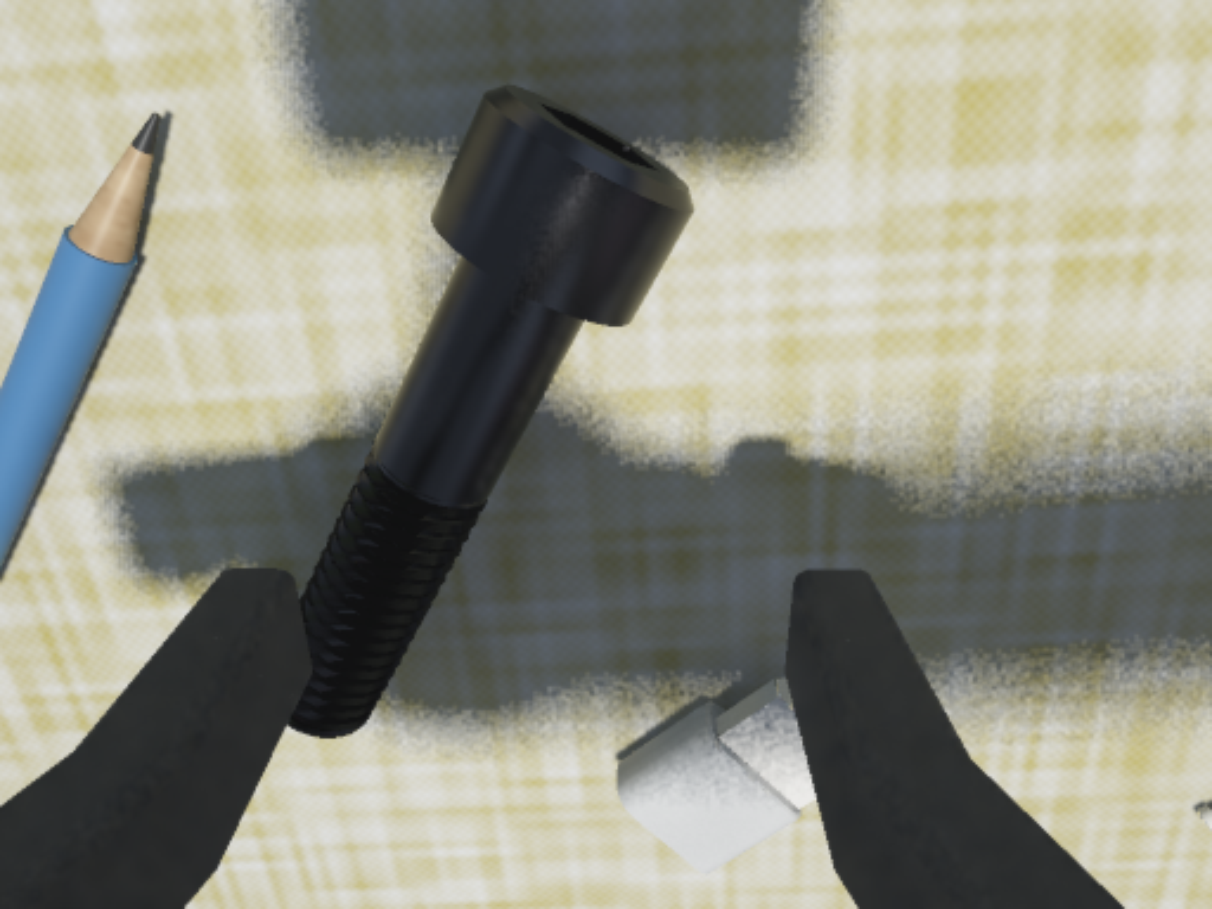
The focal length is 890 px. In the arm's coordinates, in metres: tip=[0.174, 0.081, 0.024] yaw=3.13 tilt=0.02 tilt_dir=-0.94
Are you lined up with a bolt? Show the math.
Bolt: at (479, 372)
Where the gripper would land: (570, 466)
Error right in the picture ≈ -0.010 m
Error up in the picture ≈ 0.027 m
Picture right, in the arm's axes = (cos(yaw), sin(yaw)) = (cos(3.13), sin(3.13)) = (-1.000, 0.012)
Picture up, in the arm's axes = (-sin(yaw), cos(yaw)) = (-0.012, -1.000)
Move = error right × picture right + error up × picture up = -0.010 × (-1.000, 0.012) + 0.027 × (-0.012, -1.000) = (0.010, -0.027) m
New position = tip + move = (0.174, 0.081) + (0.010, -0.027) = (0.184, 0.054) m
Length of the move = √(0.010² + (-0.027)²) = 0.029 m
Lined up (within 0.02 m)? 0.029 ≥ 0.02, so no
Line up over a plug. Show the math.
Plug: at (720, 777)
Where the gripper would land: (570, 466)
Error right in the picture ≈ 0.028 m
Error up in the picture ≈ -0.057 m
Picture right, in the arm's axes = (cos(yaw), sin(yaw)) = (cos(3.13), sin(3.13)) = (-1.000, 0.012)
Picture up, in the arm's axes = (-sin(yaw), cos(yaw)) = (-0.012, -1.000)
Move = error right × picture right + error up × picture up = 0.028 × (-1.000, 0.012) + (-0.057) × (-0.012, -1.000) = (-0.027, 0.057) m
New position = tip + move = (0.174, 0.081) + (-0.027, 0.057) = (0.147, 0.138) m
Length of the move = √((-0.027)² + 0.057²) = 0.063 m
Already lined up (within 0.02 m)? 0.063 ≥ 0.02, so no
